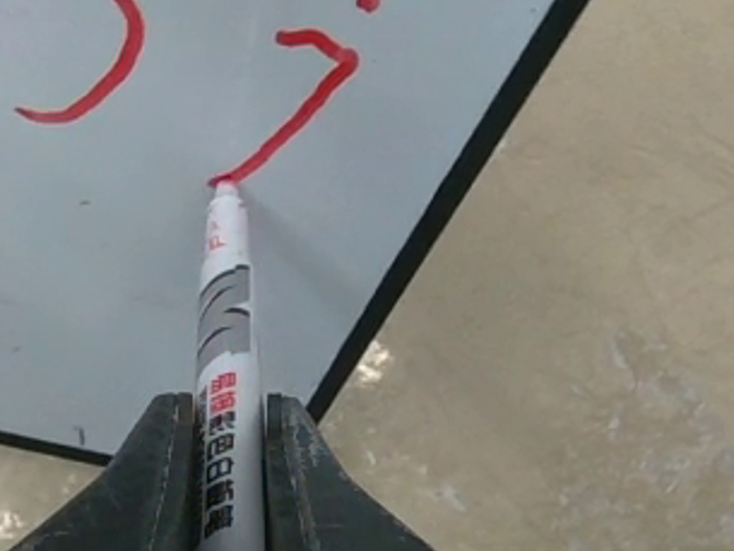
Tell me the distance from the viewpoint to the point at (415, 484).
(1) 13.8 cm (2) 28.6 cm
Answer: (2) 28.6 cm
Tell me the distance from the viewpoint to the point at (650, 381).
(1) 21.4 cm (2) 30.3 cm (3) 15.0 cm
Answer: (2) 30.3 cm
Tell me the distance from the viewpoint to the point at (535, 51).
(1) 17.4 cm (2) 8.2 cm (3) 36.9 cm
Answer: (1) 17.4 cm
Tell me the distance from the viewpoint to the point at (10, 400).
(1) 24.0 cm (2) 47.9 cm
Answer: (1) 24.0 cm
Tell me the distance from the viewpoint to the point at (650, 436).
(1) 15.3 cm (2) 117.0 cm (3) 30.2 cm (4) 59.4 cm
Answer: (3) 30.2 cm
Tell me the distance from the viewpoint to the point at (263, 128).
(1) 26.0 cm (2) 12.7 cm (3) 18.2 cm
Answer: (3) 18.2 cm
